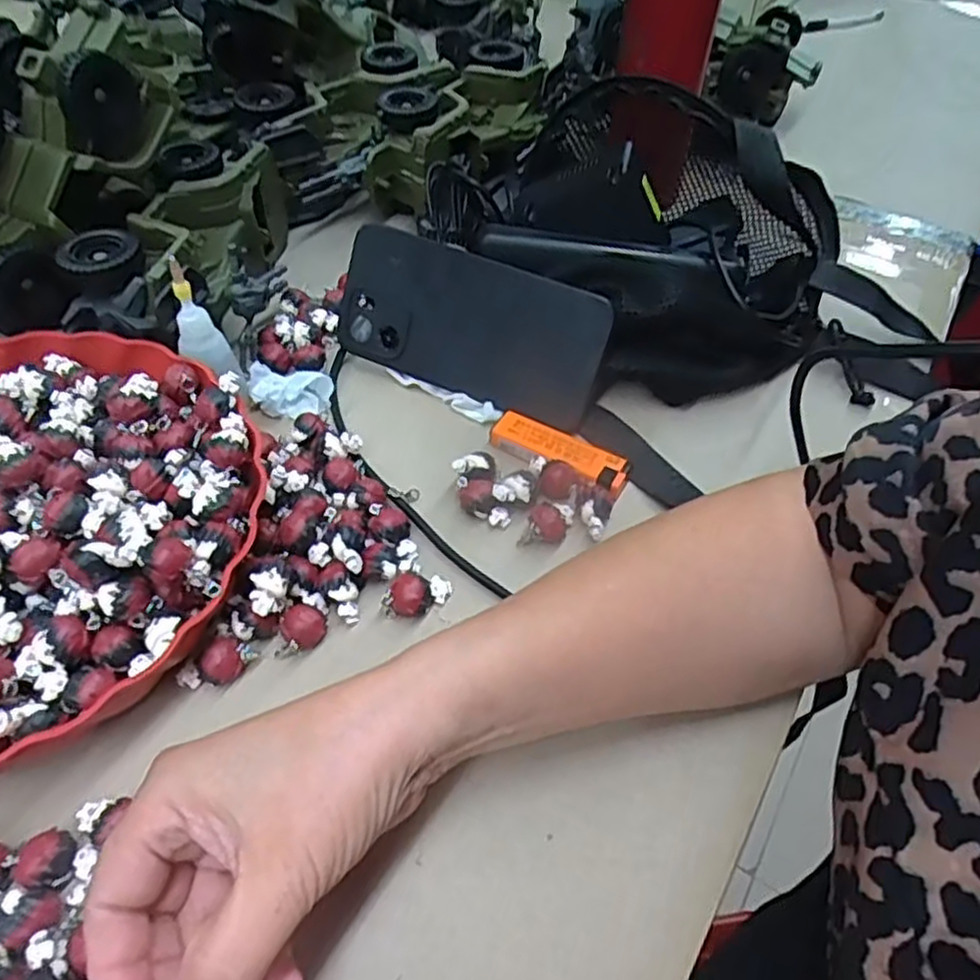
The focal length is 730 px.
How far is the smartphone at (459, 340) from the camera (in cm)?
42.8
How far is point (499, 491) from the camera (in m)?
0.37
